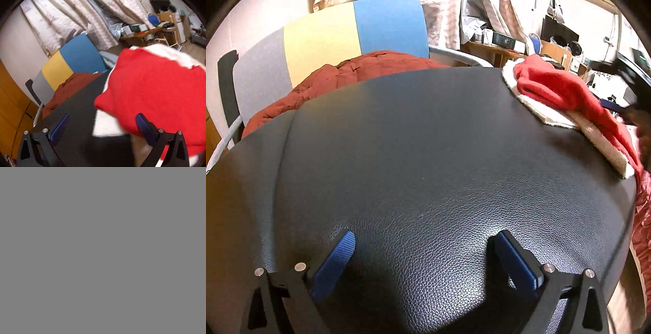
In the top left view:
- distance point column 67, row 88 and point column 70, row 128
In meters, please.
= 0.373
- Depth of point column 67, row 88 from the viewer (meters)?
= 0.573
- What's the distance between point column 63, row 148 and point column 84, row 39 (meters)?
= 0.998
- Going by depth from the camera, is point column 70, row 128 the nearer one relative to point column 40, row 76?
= yes
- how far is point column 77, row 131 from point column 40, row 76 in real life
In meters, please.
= 1.069
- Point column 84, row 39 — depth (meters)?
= 0.779
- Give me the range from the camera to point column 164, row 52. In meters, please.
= 0.217
